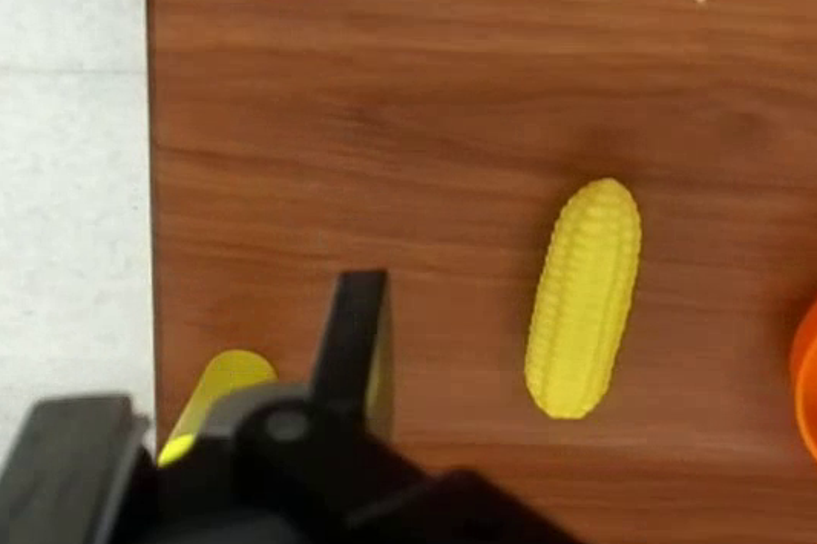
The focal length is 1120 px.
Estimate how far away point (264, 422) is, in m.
0.113
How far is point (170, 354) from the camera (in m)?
0.451
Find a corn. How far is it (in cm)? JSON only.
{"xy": [583, 299], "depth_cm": 39.0}
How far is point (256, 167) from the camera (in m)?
0.421
